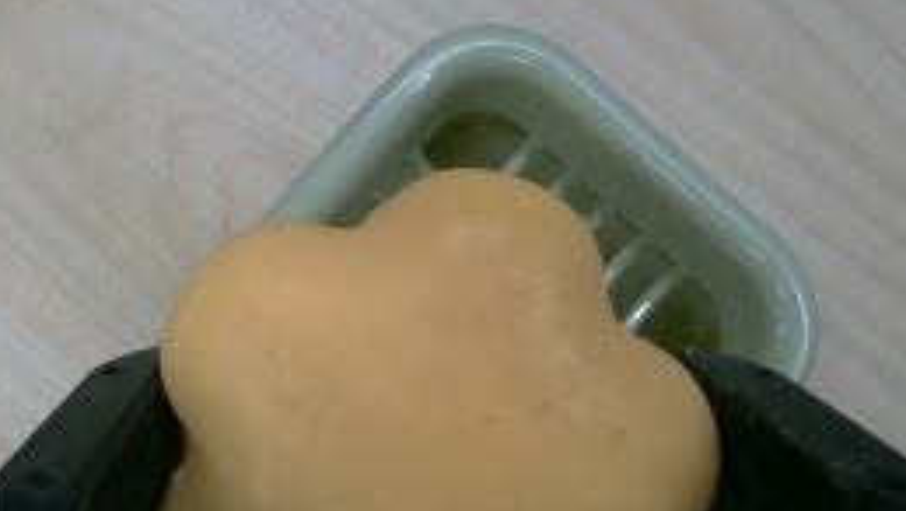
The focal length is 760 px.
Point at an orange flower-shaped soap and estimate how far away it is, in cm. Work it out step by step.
Pixel: (449, 446)
Edge pixels: (192, 449), (716, 459)
Size in the image = sqrt((716 - 192)**2 + (459 - 449)**2) = 524 px
Real size ~ 5.6 cm
Depth = focal length * real size / size in the image = 760 * 5.6 / 524 = 8.1 cm
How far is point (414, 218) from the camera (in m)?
0.082
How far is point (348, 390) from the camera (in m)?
0.076
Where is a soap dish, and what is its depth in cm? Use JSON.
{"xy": [491, 103], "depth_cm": 13.3}
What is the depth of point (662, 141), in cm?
12.7
